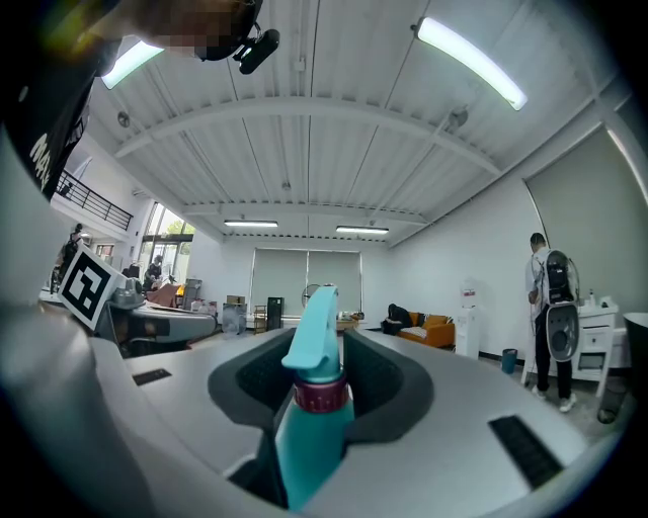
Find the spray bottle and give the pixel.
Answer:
[315, 406]

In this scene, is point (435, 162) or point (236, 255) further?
point (236, 255)

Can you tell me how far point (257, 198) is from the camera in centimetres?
265.7

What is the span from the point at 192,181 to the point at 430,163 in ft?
12.187

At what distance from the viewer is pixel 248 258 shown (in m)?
4.406

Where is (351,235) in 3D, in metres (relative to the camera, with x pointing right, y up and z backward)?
(0.806, 0.642, -4.507)

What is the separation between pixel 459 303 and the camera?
223.4 cm

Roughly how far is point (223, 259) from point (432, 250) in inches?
226.27

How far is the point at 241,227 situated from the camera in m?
3.935

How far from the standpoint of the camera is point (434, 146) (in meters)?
1.385

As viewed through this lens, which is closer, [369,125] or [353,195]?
[369,125]

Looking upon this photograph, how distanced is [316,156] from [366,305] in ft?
13.332

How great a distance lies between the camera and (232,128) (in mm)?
1252

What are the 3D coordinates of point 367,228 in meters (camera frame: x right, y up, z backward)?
(0.867, 0.588, -3.059)

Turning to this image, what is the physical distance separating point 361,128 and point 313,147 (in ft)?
1.997

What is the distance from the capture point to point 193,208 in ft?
8.537

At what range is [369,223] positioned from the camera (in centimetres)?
358.8
